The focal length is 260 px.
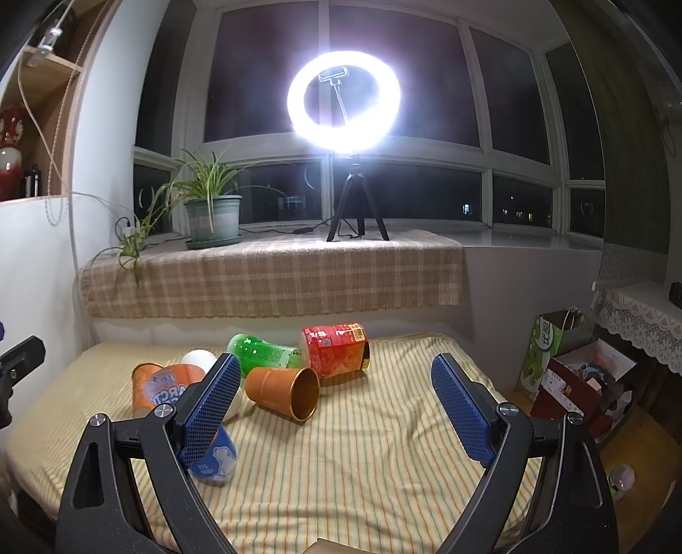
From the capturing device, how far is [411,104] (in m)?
1.094

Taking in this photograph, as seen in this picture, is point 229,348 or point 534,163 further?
point 534,163

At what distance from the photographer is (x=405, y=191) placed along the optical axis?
4.018ft

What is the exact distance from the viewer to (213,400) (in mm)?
84

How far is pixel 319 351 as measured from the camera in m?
0.365

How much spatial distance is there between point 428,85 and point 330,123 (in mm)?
620

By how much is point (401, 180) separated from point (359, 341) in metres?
1.056

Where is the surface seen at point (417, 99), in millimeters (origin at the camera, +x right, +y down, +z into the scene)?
(433, -973, 1086)

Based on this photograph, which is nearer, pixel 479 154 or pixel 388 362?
pixel 388 362

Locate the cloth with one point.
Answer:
(341, 468)

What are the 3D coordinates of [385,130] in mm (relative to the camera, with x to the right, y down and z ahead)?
(106, -330, 490)

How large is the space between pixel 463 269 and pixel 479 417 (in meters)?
0.507

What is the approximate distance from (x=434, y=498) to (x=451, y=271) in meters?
0.427

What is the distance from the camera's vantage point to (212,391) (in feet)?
0.278

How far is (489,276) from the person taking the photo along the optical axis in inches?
20.66

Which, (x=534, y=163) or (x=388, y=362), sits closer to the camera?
(x=388, y=362)

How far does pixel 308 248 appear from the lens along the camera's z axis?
1.572ft

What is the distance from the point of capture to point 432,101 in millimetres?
1091
